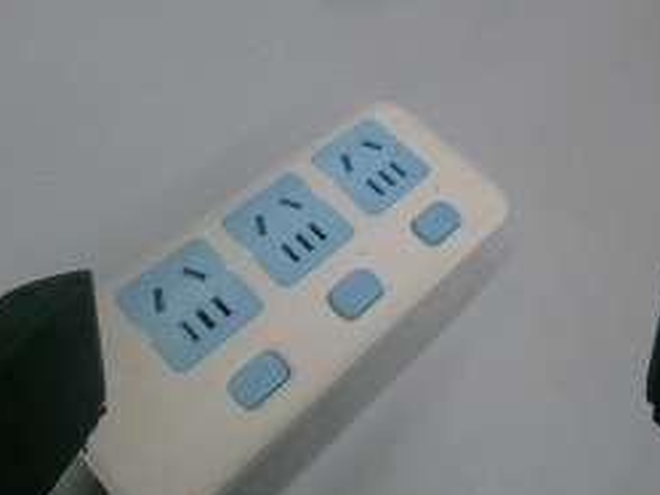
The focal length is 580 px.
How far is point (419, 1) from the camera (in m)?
0.309
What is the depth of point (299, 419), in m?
0.176
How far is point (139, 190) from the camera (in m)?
0.236
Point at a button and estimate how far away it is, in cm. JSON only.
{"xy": [357, 288], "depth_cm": 19.1}
